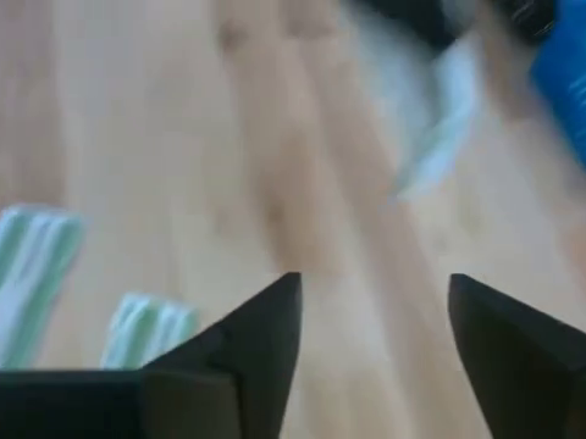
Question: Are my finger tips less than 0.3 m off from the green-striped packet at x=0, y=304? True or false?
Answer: True

